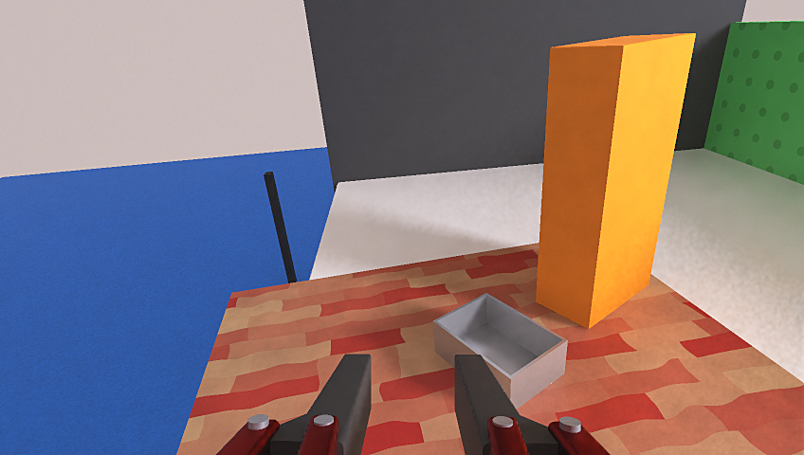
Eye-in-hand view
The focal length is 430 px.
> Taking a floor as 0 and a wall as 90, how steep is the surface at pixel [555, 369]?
90°
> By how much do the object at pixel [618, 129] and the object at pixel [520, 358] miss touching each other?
6 centimeters
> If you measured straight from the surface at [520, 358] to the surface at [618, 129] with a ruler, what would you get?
21 centimeters
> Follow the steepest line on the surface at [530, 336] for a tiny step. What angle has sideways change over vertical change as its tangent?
0°
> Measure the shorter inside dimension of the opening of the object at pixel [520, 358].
6 centimeters
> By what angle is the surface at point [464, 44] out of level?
90°
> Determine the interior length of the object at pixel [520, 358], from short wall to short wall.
9 centimeters
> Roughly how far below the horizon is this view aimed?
25°
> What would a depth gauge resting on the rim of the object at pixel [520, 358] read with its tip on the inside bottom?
3 centimeters
